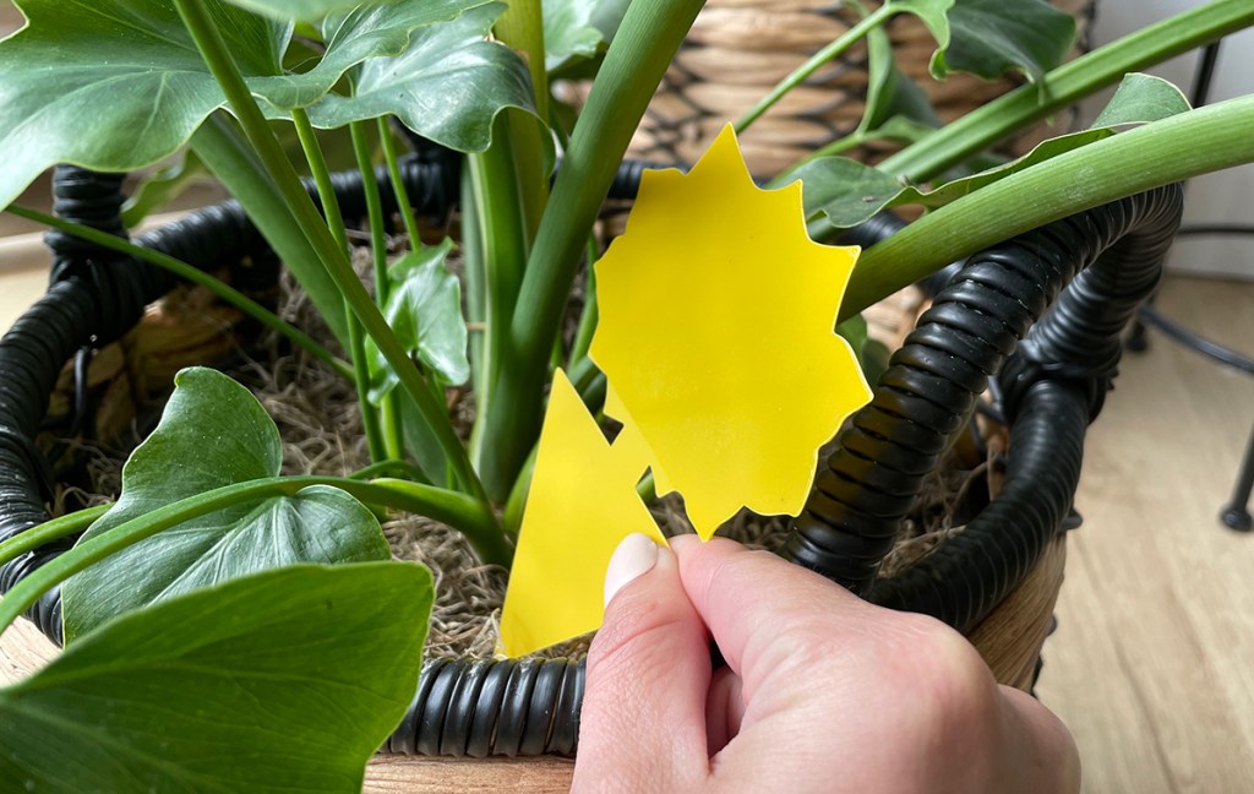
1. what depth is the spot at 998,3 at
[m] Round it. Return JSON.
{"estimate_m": 0.60}
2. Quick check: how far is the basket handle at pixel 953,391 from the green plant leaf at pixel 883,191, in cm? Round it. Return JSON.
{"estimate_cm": 8}
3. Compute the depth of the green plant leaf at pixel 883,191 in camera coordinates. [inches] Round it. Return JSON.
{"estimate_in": 20}
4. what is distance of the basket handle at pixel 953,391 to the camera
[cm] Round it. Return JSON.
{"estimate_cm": 45}
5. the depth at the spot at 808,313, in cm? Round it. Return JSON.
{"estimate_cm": 47}
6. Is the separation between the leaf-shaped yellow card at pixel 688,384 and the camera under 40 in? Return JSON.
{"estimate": true}
